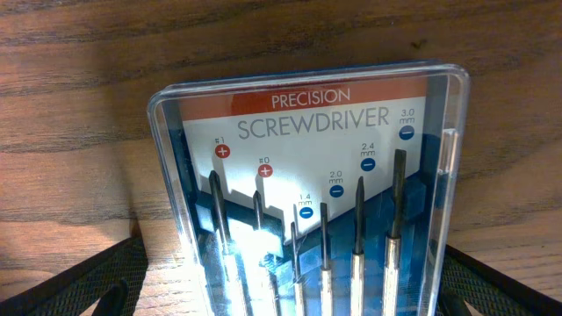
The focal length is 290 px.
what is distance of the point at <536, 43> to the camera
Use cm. 7.1
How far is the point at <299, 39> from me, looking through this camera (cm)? 7.1
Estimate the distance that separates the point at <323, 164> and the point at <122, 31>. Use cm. 6.1
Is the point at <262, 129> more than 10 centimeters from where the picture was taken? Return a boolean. false
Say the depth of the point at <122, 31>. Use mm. 70
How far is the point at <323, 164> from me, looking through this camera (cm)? 7.7
